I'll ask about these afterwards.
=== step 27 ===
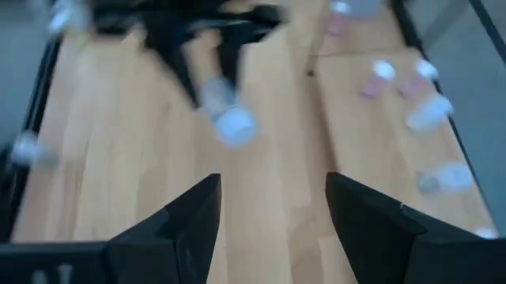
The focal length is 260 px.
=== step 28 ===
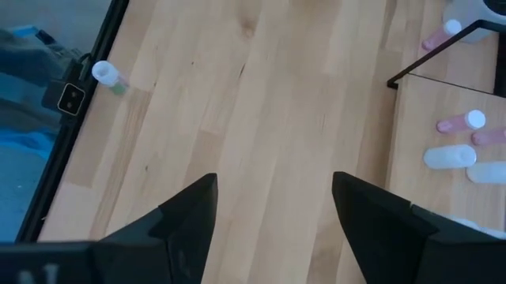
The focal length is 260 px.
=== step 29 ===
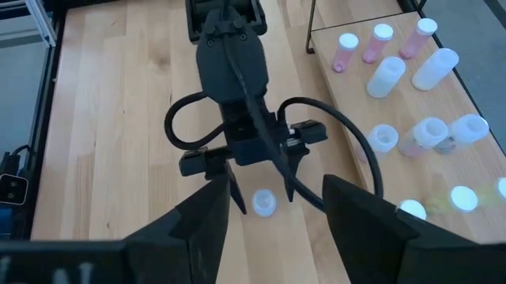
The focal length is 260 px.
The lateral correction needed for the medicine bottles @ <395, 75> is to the right.
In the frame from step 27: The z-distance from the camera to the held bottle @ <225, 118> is 21.0 centimeters.
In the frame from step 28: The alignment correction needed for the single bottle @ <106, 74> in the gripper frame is 23.2 centimeters left and 1.2 centimeters up.
